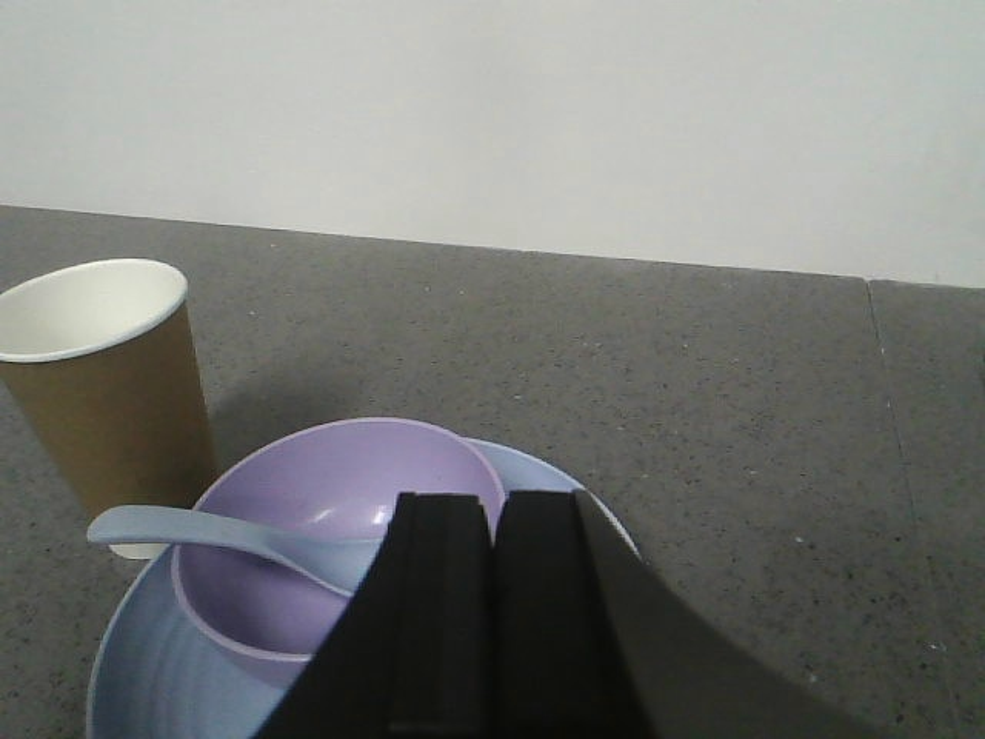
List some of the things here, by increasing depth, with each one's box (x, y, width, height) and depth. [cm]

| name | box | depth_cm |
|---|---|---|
| blue plate | [86, 440, 496, 299] | 31.1 |
| brown paper cup | [0, 259, 217, 258] | 31.9 |
| light blue spoon | [86, 505, 294, 91] | 34.3 |
| purple bowl | [171, 419, 334, 268] | 37.4 |

